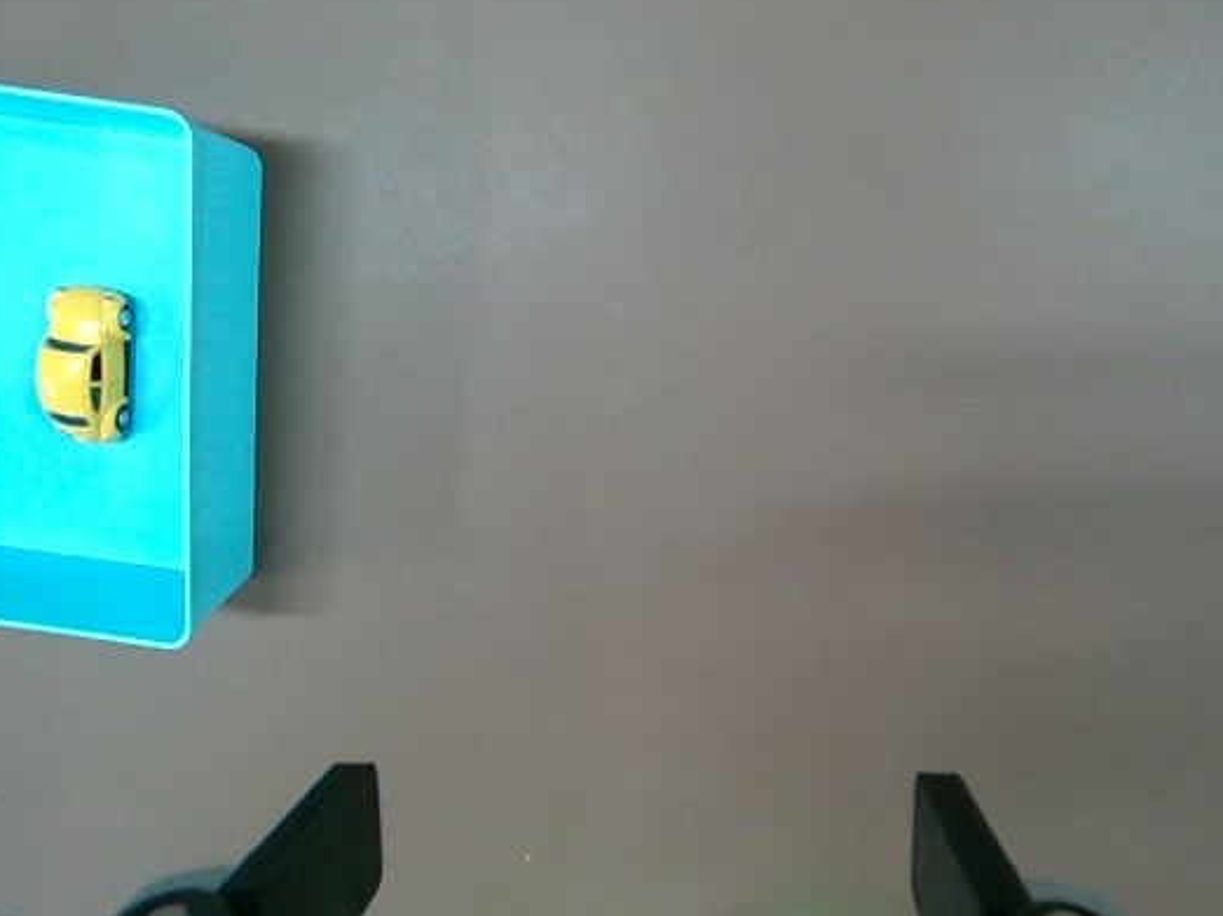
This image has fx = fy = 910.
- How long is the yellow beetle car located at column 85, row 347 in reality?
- approximately 10.1 cm
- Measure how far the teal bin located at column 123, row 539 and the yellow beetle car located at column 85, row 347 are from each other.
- approximately 14.6 cm
